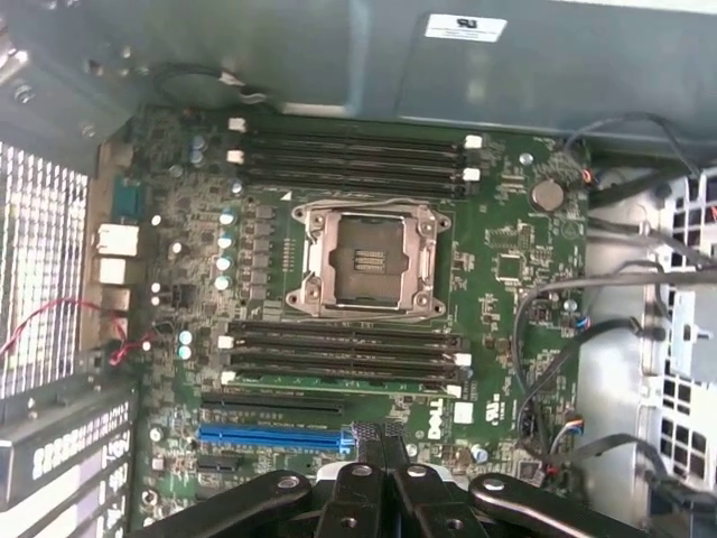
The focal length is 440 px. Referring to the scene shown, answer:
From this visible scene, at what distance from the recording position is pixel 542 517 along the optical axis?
0.081 m

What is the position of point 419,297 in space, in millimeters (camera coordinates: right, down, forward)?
(40, 15, 283)

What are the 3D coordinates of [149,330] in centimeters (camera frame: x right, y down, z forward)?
(-13.5, 3.6, 28.5)

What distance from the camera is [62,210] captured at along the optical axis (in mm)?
229

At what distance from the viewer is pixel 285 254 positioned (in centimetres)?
28.9

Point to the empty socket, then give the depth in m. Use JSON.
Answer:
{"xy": [369, 257], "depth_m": 0.287}

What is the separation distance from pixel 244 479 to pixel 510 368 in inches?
7.43

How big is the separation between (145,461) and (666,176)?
15.87 inches

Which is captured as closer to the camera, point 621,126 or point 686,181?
point 621,126

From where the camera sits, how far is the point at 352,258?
0.941ft

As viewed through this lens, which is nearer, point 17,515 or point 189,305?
point 17,515

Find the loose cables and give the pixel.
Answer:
[605, 280]

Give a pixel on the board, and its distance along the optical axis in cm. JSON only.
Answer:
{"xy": [509, 241], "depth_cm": 29.2}

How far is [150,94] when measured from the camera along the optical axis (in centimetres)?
26.5

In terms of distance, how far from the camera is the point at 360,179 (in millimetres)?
290

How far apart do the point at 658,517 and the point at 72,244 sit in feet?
1.200

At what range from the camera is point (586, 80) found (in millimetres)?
218

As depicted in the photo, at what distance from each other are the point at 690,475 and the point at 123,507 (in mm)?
358

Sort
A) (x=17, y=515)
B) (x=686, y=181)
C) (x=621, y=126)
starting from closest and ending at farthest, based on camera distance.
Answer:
(x=17, y=515), (x=621, y=126), (x=686, y=181)

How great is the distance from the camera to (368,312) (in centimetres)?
28.7
